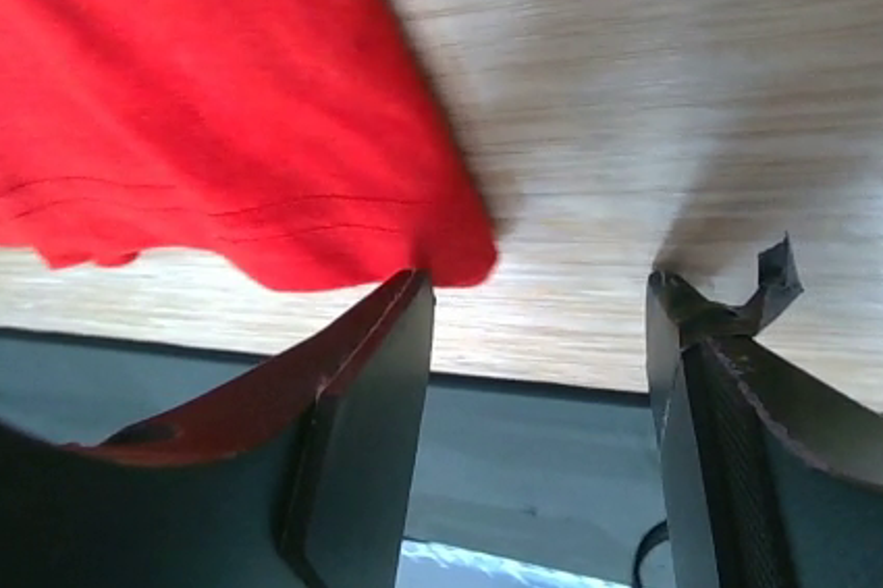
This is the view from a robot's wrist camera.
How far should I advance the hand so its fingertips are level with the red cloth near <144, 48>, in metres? 0.022 m forward.
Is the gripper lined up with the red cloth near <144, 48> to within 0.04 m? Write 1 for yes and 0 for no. 0
